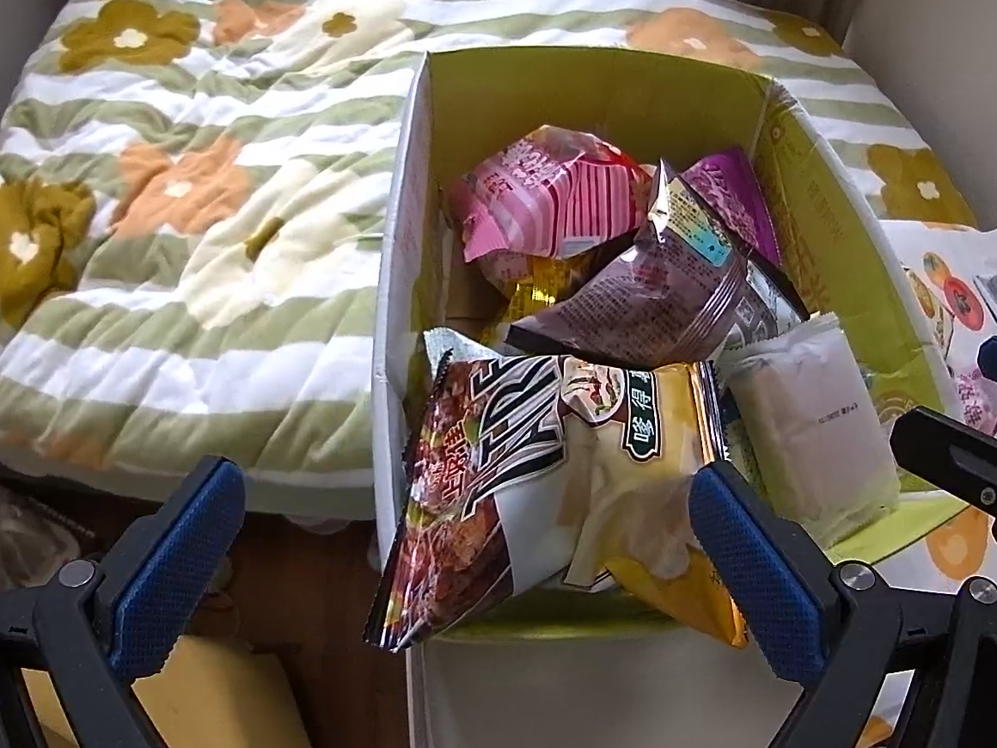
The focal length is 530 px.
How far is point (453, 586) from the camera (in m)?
0.14
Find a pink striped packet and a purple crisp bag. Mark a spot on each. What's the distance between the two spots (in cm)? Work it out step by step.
Pink striped packet: pixel (557, 195), depth ≈ 25.4 cm
Purple crisp bag: pixel (724, 180), depth ≈ 29.8 cm
Offset across the image ≈ 12.0 cm
Depth offset = 29.8 − 25.4 = 4.4 cm
Distance = √(offset across the image² + depth offset²) = √(12.0² + 4.4²) = 12.8 cm
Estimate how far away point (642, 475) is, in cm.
14.6
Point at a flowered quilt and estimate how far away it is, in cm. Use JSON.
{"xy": [147, 285], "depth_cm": 59.0}
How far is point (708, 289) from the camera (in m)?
0.21
